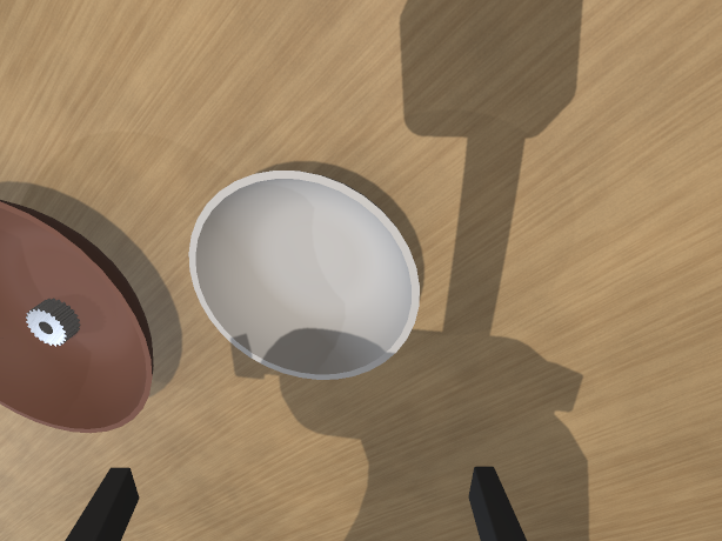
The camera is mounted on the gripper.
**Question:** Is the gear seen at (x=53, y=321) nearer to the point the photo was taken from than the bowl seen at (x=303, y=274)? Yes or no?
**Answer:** no

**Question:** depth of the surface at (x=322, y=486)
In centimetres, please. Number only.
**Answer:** 28.6

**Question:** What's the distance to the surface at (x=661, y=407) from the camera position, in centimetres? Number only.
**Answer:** 21.0

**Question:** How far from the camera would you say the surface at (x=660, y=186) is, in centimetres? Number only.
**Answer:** 16.6

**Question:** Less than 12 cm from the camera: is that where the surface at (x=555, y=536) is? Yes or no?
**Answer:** no

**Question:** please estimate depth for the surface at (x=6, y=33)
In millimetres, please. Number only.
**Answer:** 184

